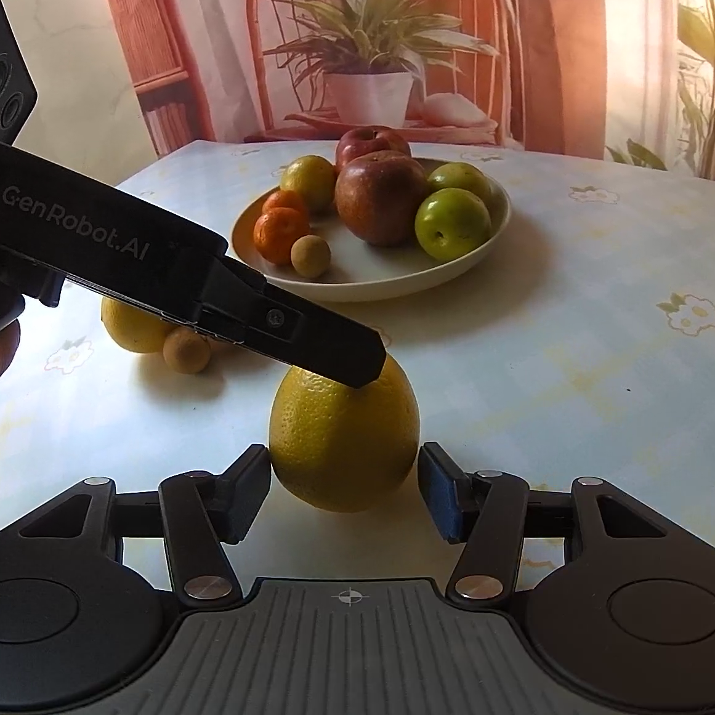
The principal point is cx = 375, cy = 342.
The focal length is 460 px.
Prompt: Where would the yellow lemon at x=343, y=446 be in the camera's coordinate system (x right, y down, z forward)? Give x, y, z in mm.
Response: (-1, 28, 125)

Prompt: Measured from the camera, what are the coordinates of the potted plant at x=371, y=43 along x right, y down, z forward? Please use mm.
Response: (35, -408, 526)

